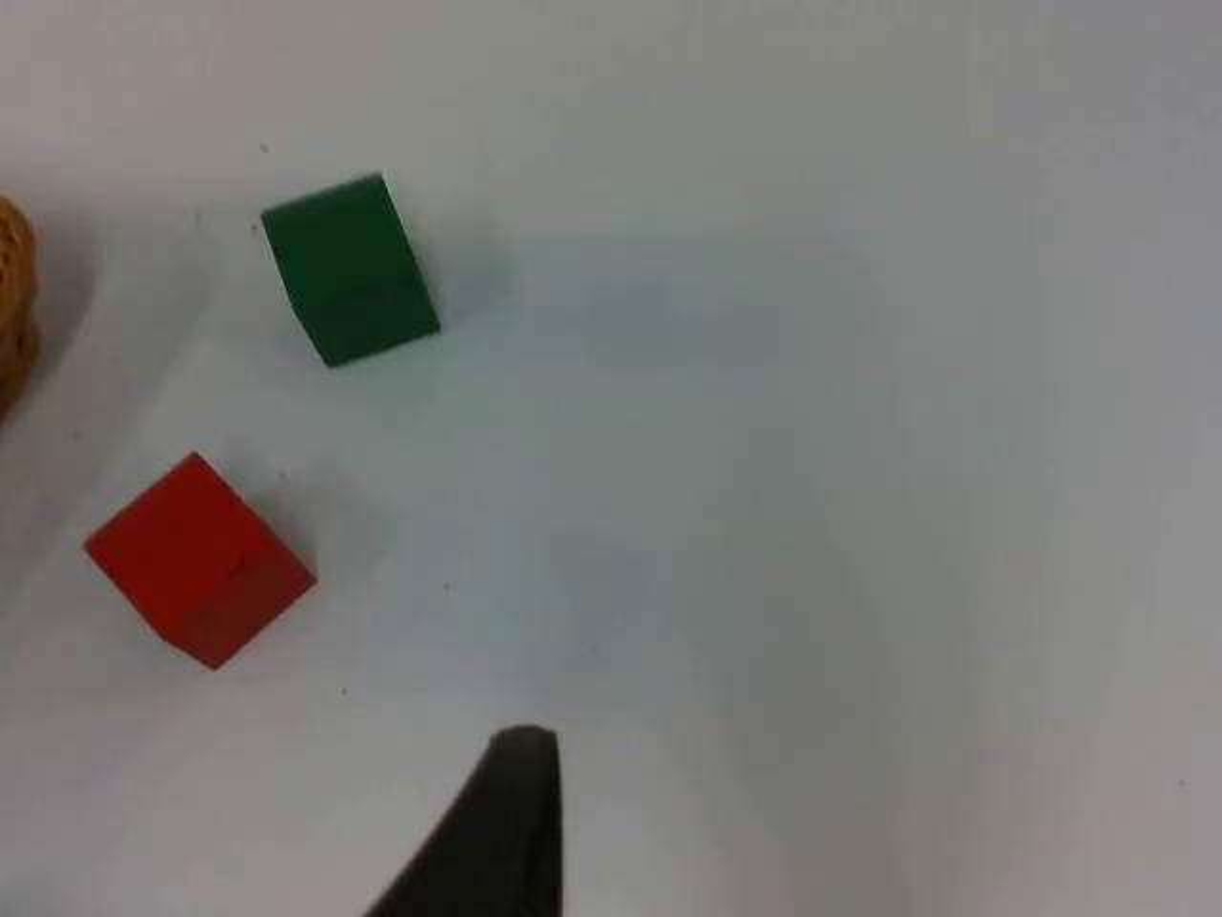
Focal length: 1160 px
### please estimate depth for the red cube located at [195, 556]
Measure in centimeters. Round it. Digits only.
40

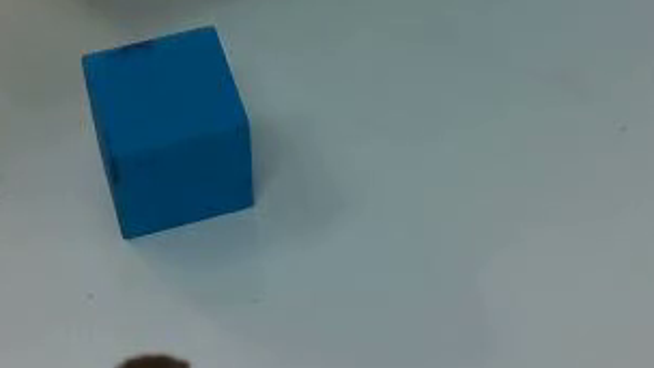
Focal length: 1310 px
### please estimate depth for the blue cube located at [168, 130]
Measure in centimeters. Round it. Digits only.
44

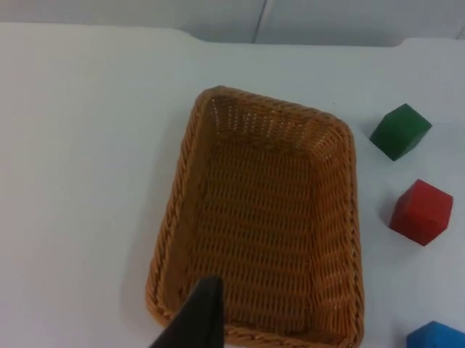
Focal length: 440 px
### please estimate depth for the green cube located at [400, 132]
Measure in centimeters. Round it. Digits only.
59

